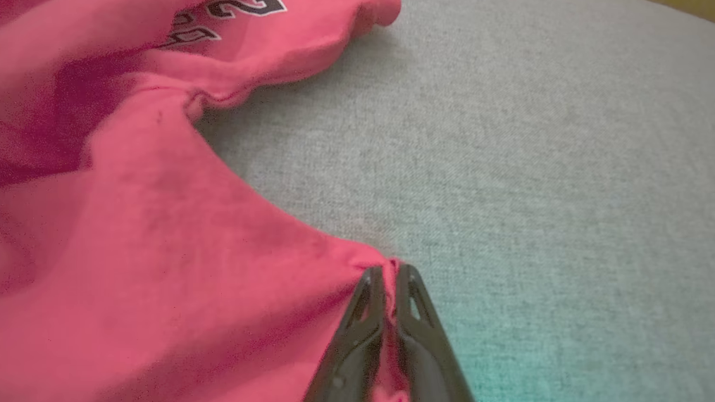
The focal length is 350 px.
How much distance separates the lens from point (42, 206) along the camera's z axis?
0.09m

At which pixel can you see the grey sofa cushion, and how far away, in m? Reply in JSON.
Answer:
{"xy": [604, 179], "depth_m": 0.141}

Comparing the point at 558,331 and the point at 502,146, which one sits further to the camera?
the point at 502,146

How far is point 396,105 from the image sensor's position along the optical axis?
0.15m

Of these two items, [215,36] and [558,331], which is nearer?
[558,331]

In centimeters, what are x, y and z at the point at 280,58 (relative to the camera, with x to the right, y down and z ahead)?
(-2.6, -4.9, 13.1)

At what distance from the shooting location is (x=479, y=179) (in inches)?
5.18

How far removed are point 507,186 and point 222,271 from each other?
104 millimetres

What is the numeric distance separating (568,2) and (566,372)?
23.7 cm

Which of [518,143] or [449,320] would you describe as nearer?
[449,320]

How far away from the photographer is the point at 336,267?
0.10m

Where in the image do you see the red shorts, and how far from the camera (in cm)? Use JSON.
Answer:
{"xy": [110, 248], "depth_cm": 8.4}

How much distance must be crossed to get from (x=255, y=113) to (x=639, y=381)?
161 mm

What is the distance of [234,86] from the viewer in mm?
123

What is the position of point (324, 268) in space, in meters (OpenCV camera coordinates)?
(-0.010, 0.020, 0.100)

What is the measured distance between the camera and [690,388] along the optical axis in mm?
99

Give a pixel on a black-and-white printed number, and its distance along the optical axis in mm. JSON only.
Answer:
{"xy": [230, 10], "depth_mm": 160}

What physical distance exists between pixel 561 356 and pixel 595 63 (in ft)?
0.54

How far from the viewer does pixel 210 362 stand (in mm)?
80

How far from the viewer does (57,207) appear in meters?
0.09
